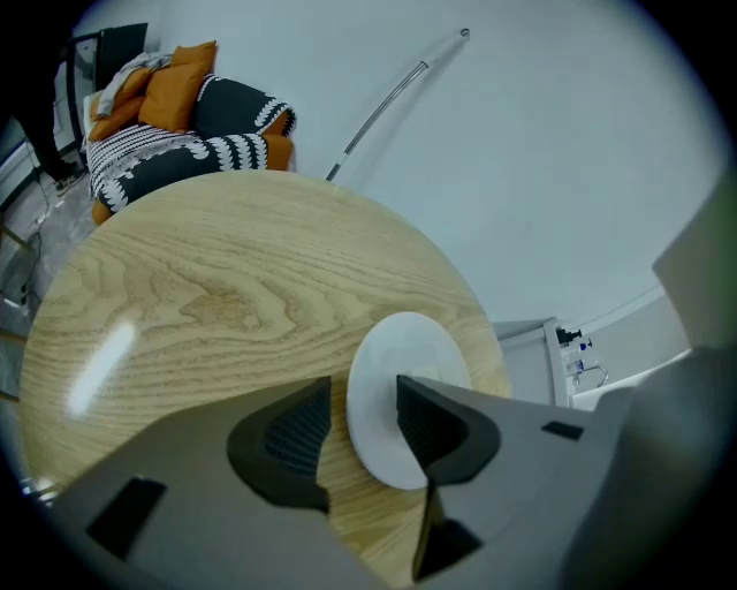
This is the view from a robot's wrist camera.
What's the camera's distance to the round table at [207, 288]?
0.086 m
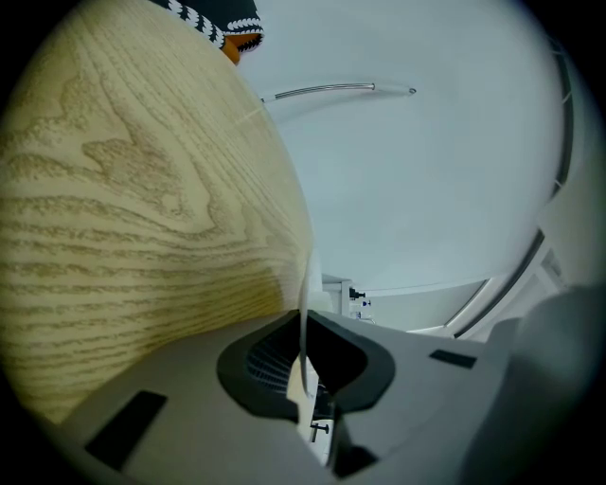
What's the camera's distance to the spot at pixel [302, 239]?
0.265 m
